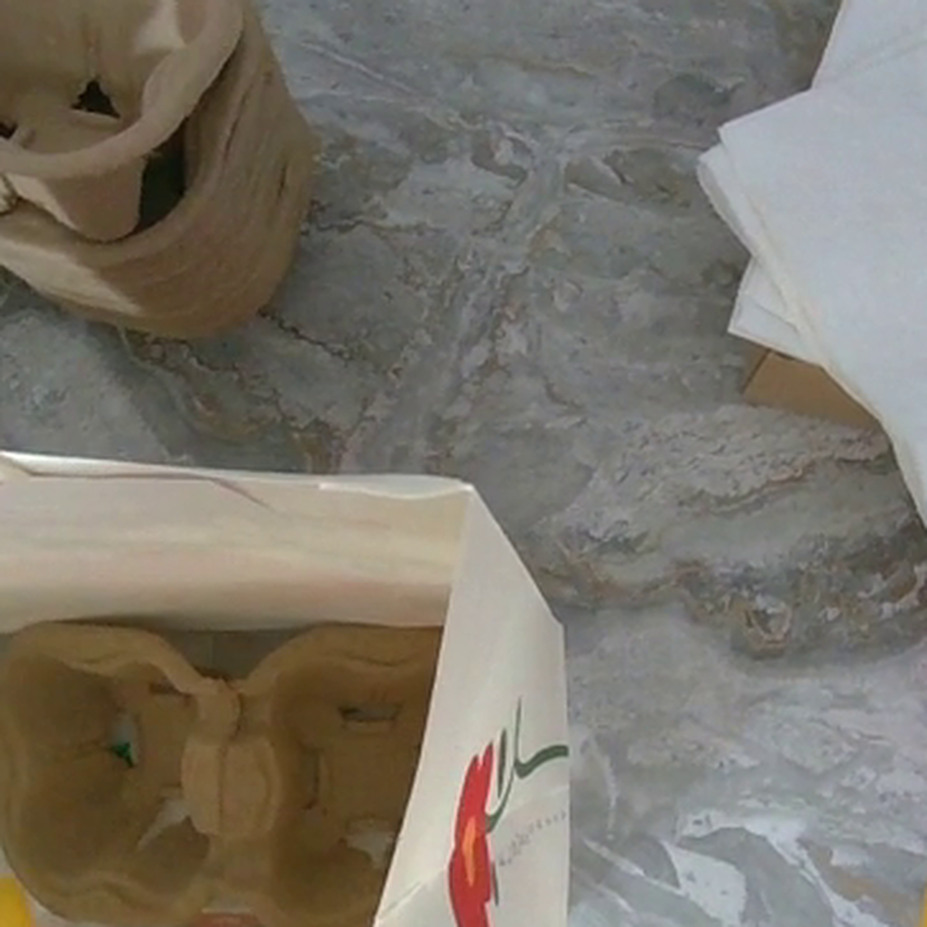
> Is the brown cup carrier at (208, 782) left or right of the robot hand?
left
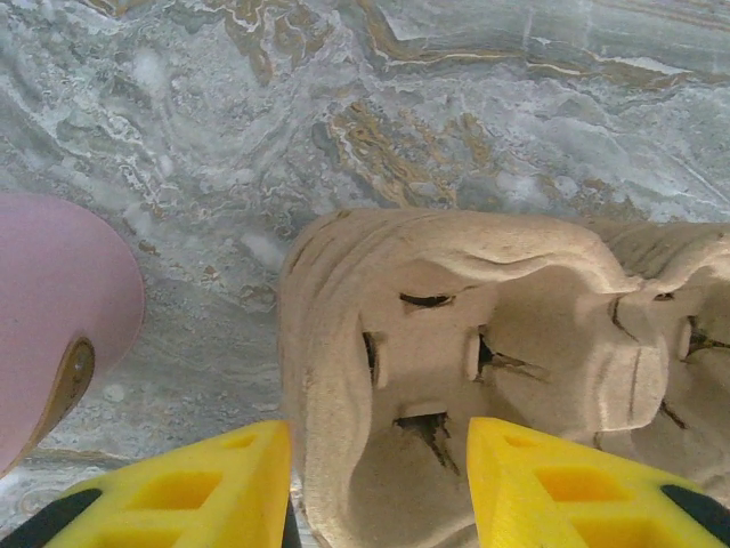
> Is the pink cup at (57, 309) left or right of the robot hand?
left
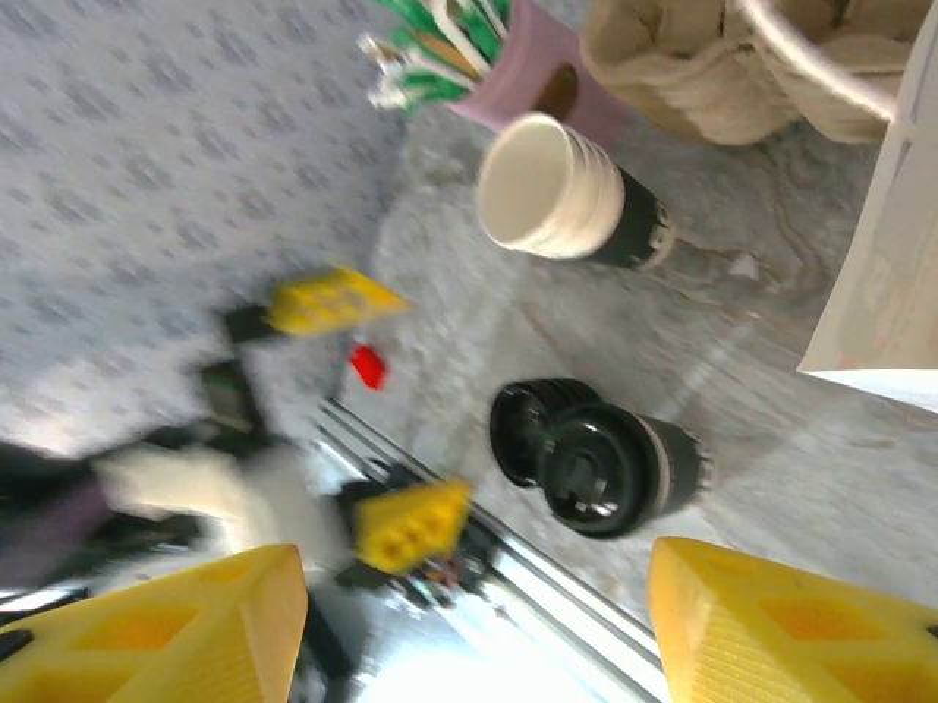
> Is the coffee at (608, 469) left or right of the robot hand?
right
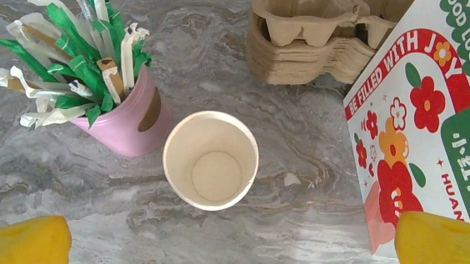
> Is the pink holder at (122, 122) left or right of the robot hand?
left
